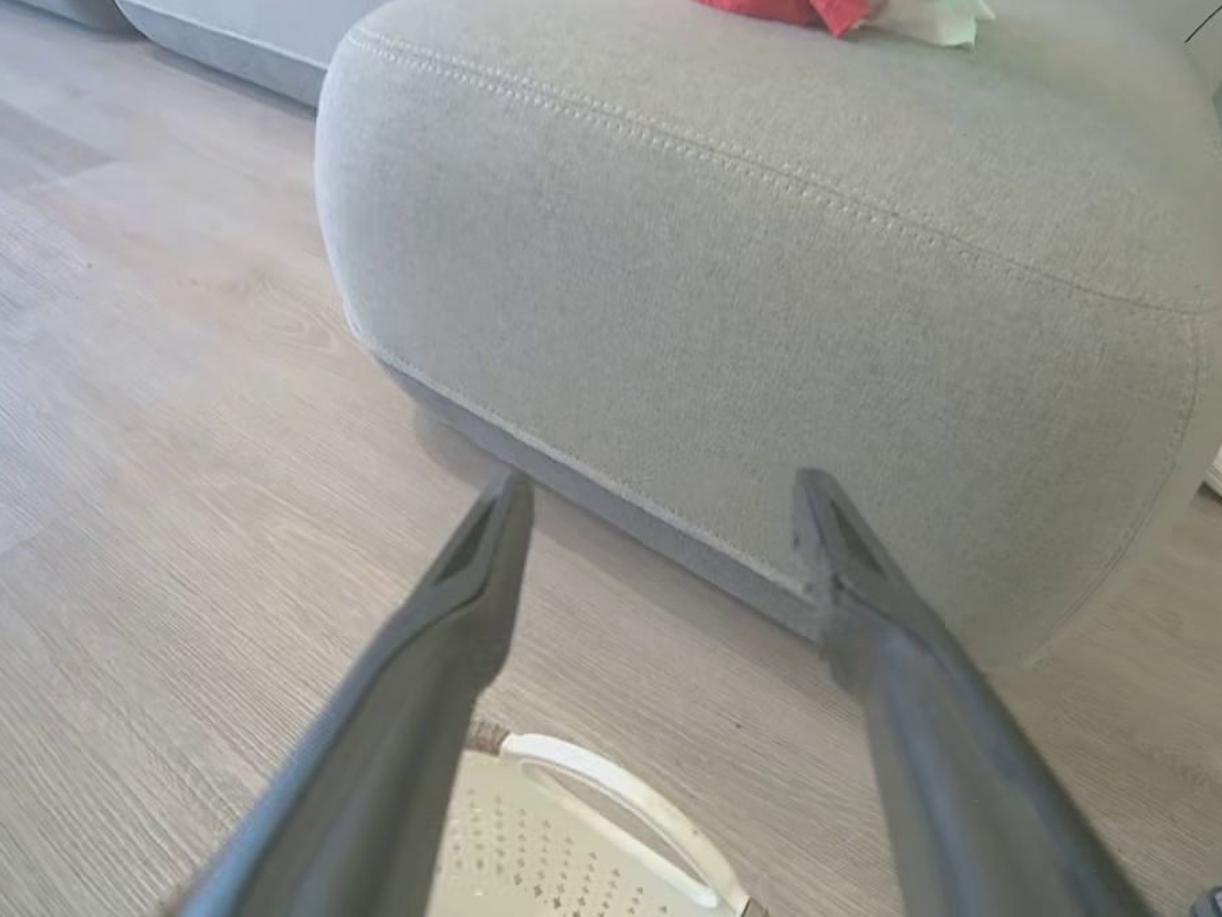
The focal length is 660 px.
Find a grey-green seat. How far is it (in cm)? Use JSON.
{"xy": [766, 257], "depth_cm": 29.9}
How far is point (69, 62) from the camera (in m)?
1.164
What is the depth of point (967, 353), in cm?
27.4
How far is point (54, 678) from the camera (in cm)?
41.0
